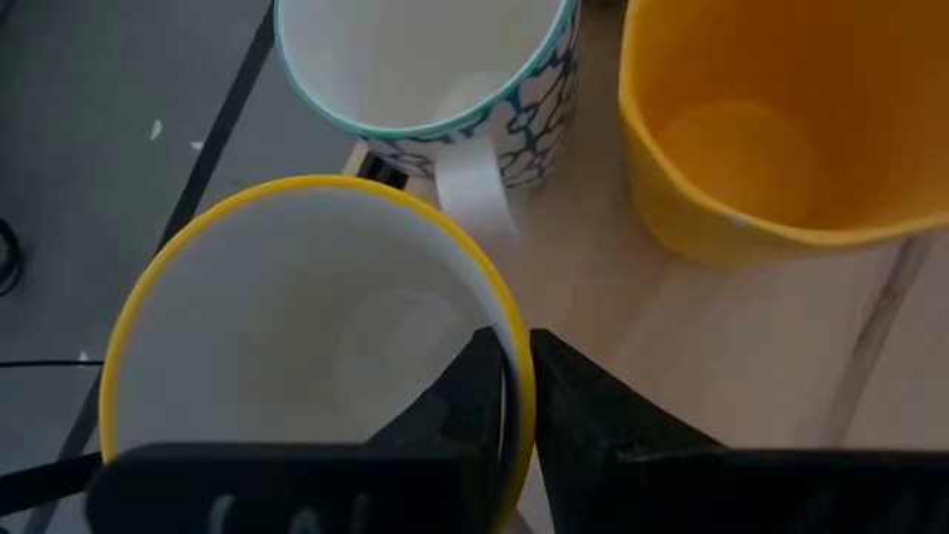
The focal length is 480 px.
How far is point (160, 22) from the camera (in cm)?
149.7
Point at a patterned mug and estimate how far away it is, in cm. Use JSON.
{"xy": [466, 126], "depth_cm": 11.4}
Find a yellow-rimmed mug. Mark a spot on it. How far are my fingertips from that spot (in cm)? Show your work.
Where the fingertips would meet: at (522, 356), depth ~ 11.0 cm
Yellow-rimmed mug: at (315, 297), depth ~ 13.3 cm
Forward = object depth - fingertip depth = 13.3 - 11.0 = 2.3 cm
Right of the fingertips ~ -5.5 cm
Down from the fingertips ~ -1.2 cm
Distance = sqrt(forward**2 + right**2 + down**2) = sqrt(2.3**2 + (-5.5)**2 + (-1.2)**2) = 6.1 cm
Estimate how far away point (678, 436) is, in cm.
6.1
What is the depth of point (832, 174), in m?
0.17
